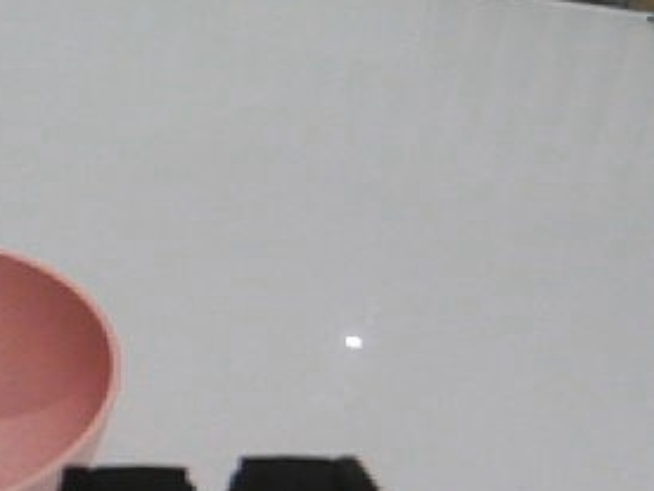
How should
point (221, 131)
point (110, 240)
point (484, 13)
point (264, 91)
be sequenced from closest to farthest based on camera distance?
point (110, 240), point (221, 131), point (264, 91), point (484, 13)

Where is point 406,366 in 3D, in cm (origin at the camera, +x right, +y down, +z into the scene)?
(3.1, 4.9, 47.8)

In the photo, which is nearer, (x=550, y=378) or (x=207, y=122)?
(x=550, y=378)

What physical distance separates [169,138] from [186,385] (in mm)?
205

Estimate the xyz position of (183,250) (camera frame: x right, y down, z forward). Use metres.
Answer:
(-0.065, 0.002, 0.525)

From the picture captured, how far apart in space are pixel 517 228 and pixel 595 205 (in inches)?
2.20

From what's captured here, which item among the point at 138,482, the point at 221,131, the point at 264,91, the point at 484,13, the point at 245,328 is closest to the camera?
the point at 138,482

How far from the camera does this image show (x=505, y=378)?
481mm

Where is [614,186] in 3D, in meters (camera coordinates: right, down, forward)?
(0.149, -0.031, 0.637)

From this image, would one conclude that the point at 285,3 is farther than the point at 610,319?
Yes

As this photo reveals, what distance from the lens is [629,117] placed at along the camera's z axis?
714 mm

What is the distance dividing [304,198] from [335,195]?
1.7 cm

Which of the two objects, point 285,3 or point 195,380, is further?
point 285,3

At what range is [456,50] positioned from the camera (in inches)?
30.30

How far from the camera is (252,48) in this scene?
73.0cm

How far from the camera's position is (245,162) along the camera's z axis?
60.3 cm

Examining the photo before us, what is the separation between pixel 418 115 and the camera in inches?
26.84

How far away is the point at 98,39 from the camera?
0.713 metres

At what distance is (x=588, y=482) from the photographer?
43.6cm

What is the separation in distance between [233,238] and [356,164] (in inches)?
4.14

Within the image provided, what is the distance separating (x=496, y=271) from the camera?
54.9cm

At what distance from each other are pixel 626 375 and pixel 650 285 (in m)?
0.077

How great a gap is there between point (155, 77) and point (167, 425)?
1.005ft
